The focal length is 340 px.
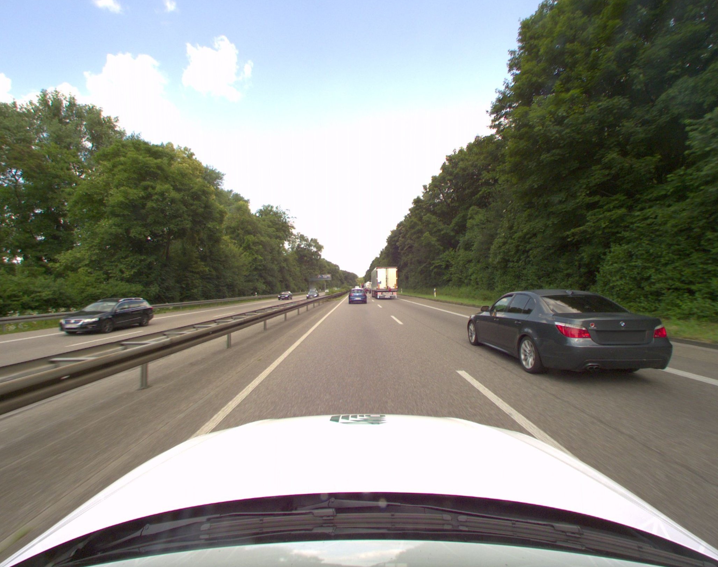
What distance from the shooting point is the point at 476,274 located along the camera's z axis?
110 feet

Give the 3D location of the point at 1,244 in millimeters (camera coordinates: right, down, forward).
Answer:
(-37197, -4020, 34554)

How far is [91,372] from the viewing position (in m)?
4.34

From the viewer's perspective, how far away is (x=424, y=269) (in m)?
56.3

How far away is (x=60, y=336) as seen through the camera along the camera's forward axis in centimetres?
1426

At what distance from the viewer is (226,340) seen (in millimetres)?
12042

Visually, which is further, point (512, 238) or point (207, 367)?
point (512, 238)

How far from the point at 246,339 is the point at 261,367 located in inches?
207

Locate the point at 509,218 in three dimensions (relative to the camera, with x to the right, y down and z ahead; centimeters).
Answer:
(1122, -479, 2556)

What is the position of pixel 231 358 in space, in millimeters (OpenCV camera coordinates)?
(-2978, 1738, 7855)

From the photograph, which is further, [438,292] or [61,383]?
[438,292]

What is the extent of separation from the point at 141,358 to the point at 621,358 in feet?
22.1

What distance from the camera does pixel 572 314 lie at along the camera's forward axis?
16.5 ft

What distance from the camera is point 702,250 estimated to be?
12.2 m

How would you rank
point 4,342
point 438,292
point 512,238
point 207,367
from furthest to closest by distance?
point 438,292 → point 512,238 → point 4,342 → point 207,367

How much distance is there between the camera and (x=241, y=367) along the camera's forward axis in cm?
663

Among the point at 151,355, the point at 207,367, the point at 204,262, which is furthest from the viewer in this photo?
the point at 204,262

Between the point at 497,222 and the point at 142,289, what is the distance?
30842 mm

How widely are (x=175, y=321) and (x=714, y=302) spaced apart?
974 inches

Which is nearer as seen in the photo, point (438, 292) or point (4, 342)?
point (4, 342)

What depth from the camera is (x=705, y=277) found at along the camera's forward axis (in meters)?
11.6

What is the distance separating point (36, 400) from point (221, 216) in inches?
1430

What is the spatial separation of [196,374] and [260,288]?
5379 centimetres
